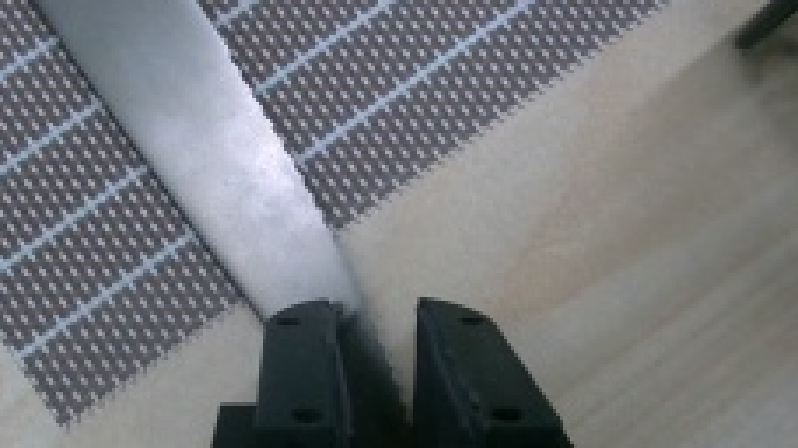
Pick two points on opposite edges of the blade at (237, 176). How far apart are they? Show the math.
Actual span ≈ 1.7 cm
Opposite edges: (186, 212), (281, 147)
Apparent span = √((281 − 186)² + (212 − 147)²) = 115 px
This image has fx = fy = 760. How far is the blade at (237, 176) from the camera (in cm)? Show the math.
Distance from the camera = focal length × actual span / apparent span = 760 × 1.7 / 115 = 11.2 cm
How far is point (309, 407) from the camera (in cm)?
7.3
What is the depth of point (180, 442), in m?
0.112
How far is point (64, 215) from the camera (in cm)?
11.5
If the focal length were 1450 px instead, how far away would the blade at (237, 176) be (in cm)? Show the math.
Distance from the camera = focal length × actual span / apparent span = 1450 × 1.7 / 115 = 21.4 cm
